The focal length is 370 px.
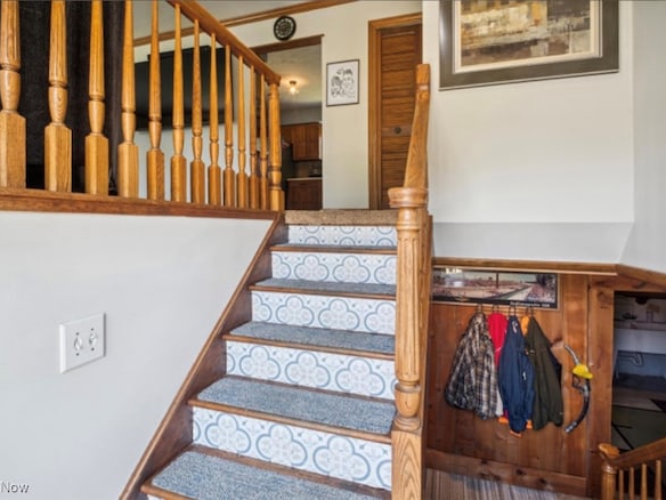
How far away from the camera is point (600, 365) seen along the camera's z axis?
292cm

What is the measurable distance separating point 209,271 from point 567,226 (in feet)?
6.59

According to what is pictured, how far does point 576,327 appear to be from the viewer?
9.79 feet

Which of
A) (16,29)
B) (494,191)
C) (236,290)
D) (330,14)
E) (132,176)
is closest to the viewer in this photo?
(16,29)

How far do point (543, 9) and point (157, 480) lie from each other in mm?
2899

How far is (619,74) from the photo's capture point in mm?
2019

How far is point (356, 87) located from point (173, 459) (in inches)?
127

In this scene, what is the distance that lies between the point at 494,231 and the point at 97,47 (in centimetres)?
217

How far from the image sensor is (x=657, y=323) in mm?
4594

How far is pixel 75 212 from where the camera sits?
3.15ft

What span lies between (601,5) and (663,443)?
2.26 m

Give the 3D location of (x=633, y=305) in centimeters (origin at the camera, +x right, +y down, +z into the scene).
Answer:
(374, 69, 469)

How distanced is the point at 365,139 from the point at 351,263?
187cm

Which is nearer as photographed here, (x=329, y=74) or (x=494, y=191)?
(x=494, y=191)

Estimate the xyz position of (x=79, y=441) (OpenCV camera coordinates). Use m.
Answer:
(-0.69, 0.52, 1.00)

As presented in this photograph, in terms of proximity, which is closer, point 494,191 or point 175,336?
point 175,336

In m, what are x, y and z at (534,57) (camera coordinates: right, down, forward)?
(1.15, -1.09, 2.13)

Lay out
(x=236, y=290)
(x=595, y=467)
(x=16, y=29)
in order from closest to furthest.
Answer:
(x=16, y=29) < (x=236, y=290) < (x=595, y=467)

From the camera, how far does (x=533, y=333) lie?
3.05 m

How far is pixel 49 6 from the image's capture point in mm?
1068

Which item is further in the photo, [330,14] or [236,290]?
[330,14]

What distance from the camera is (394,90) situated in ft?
11.2

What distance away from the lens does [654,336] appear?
4661mm
